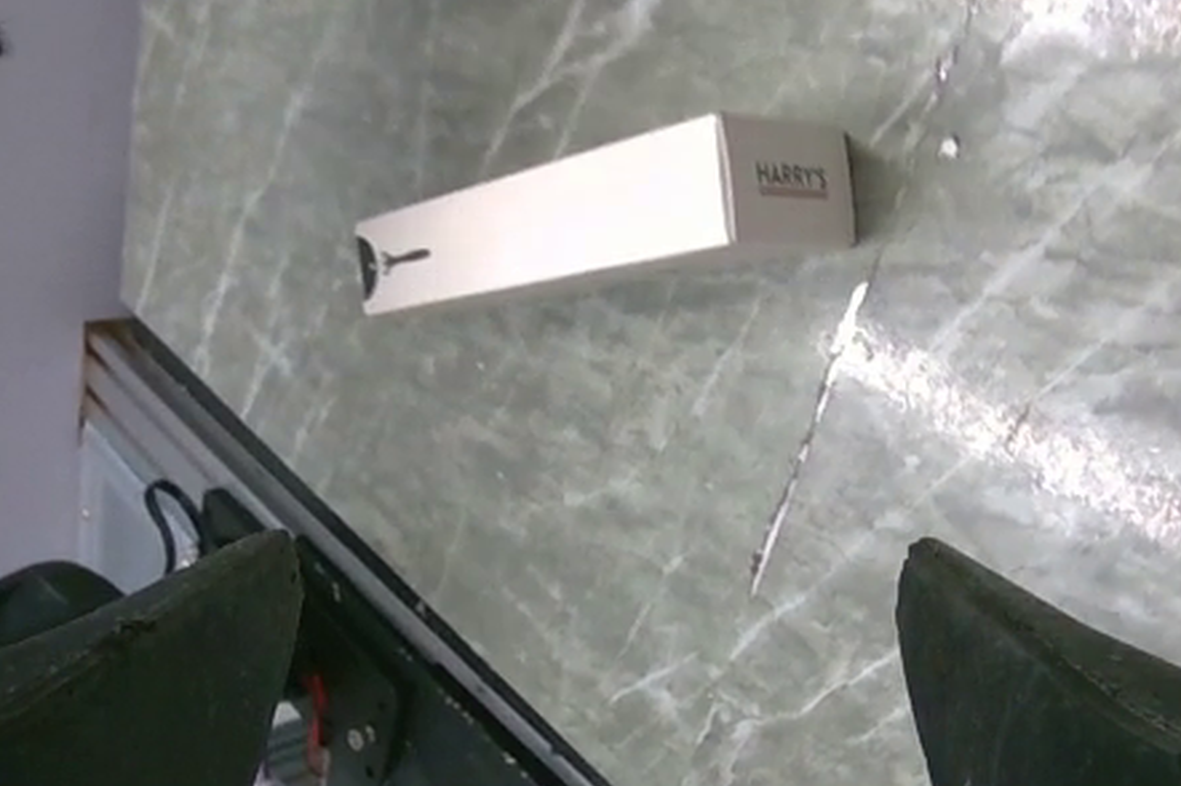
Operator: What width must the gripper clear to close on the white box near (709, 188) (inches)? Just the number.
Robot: 1.3
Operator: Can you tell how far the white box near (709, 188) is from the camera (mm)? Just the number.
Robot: 257
